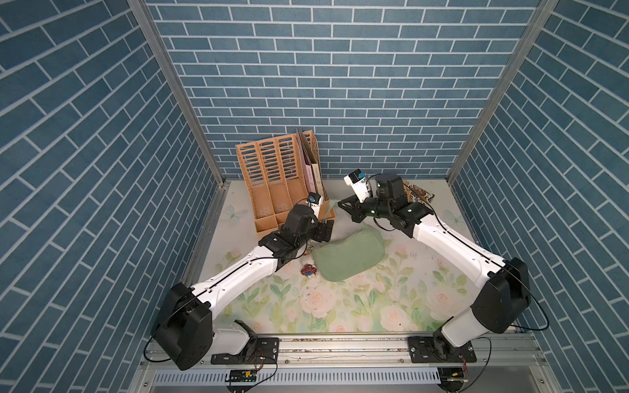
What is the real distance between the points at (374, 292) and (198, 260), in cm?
70.3
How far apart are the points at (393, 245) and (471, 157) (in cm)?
55.9
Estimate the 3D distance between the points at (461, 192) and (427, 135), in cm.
35.1
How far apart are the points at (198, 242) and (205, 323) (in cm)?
73.9
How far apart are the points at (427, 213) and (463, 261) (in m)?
0.138
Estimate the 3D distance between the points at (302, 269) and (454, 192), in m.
0.884
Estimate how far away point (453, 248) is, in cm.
50.3
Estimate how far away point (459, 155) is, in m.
1.146
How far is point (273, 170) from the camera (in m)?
1.118
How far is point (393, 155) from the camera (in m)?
1.151
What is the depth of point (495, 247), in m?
0.953
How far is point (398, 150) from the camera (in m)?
1.133
